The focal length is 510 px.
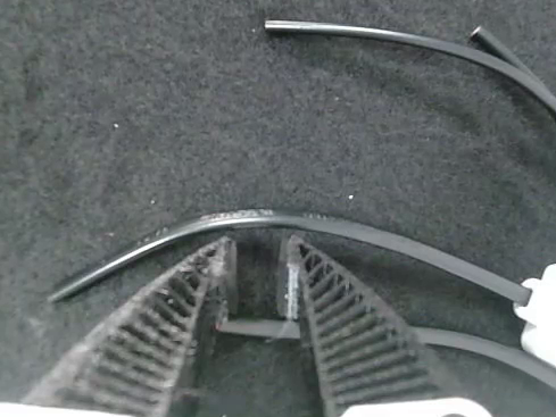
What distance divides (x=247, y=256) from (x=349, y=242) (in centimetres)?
3.0

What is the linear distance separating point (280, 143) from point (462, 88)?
5.5 centimetres

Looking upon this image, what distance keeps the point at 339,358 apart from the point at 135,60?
0.087m

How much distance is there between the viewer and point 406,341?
0.094m

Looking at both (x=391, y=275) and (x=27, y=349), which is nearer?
(x=27, y=349)

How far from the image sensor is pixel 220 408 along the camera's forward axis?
134 millimetres

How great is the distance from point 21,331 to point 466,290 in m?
0.117

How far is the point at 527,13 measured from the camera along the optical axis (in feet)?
0.492

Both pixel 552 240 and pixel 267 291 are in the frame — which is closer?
pixel 267 291

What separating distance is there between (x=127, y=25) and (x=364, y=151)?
0.070m

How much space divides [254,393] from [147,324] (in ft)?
0.161

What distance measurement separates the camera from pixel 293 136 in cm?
13.7

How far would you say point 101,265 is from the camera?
12.6 cm

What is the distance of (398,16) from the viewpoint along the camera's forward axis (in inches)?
5.58

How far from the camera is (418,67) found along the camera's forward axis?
14.3 centimetres

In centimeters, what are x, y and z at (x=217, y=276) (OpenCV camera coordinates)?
(-1.3, 1.5, 11.5)

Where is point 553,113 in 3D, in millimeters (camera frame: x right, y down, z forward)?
(78, -27, 147)

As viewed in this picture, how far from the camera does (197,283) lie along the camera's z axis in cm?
11.3

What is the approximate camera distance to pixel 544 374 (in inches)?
5.85

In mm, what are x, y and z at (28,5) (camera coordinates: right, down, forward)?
(-60, -49, 123)
